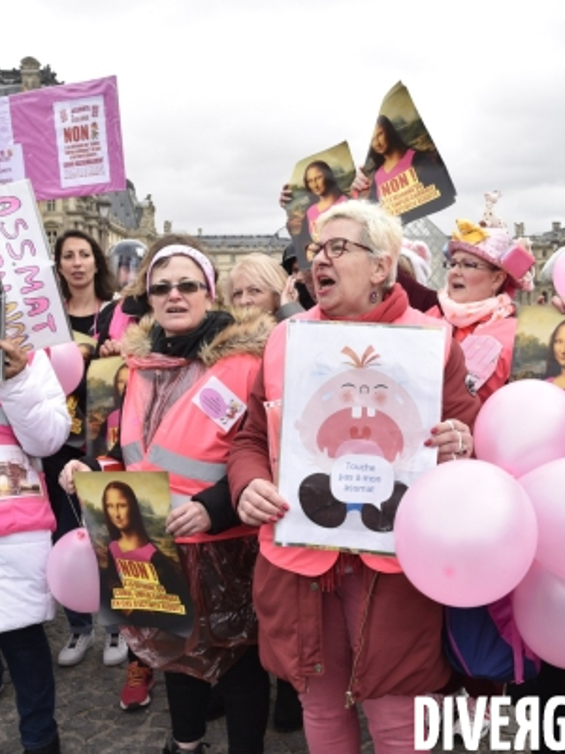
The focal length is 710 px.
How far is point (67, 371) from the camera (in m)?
4.184
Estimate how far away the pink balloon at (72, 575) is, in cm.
319.9
